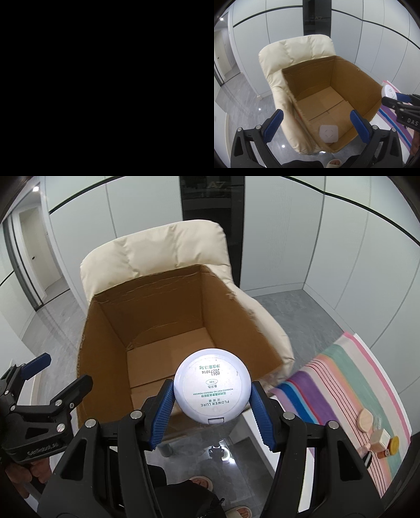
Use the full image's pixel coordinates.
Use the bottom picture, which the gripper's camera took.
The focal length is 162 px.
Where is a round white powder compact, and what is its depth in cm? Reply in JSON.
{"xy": [212, 386], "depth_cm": 10.8}
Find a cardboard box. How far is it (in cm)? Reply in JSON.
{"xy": [110, 344], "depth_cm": 34.3}
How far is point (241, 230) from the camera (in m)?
0.84
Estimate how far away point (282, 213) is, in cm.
77.2
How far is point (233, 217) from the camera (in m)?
0.75
